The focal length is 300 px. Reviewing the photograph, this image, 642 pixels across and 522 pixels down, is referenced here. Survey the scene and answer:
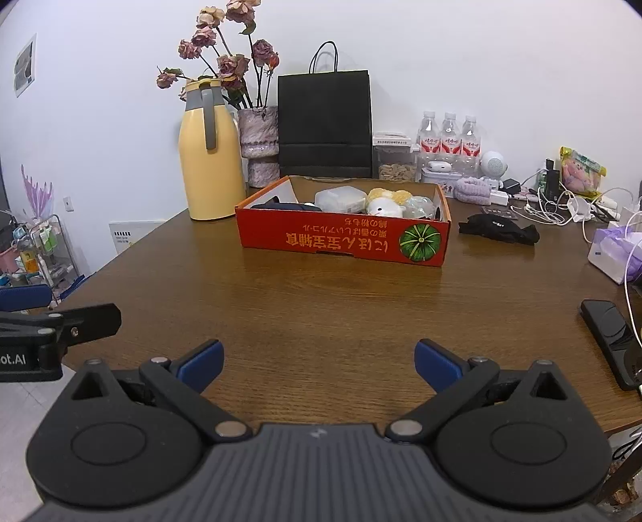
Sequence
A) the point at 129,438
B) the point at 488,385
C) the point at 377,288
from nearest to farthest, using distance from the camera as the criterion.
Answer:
the point at 129,438
the point at 488,385
the point at 377,288

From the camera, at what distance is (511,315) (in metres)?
0.308

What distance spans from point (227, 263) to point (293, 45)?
2.292 feet

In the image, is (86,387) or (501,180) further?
(501,180)

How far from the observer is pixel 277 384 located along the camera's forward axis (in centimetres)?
25.0

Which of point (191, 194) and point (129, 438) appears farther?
point (191, 194)

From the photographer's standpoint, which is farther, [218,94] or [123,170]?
[123,170]

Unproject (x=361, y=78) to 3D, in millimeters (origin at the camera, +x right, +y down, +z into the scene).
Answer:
(97, -473, 630)

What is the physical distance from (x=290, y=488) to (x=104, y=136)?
1.459 m

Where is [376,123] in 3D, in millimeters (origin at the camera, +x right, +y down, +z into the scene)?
(157, -418, 779)

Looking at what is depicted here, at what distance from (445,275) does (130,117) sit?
1232mm

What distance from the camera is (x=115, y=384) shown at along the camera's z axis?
62mm

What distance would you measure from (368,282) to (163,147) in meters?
0.985

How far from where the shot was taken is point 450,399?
2.58 inches

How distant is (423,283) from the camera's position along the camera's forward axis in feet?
1.236

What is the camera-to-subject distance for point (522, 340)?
27.0 cm

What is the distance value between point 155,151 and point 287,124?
1.961 feet

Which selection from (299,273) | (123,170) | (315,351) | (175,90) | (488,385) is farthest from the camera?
(123,170)

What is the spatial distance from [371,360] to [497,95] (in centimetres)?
83.0

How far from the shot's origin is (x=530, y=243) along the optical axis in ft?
1.516

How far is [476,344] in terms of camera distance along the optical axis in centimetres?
27.5

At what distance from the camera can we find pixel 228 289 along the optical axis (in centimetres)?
38.3

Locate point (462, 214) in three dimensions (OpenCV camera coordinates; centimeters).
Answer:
(31.0, -12.1, 60.4)
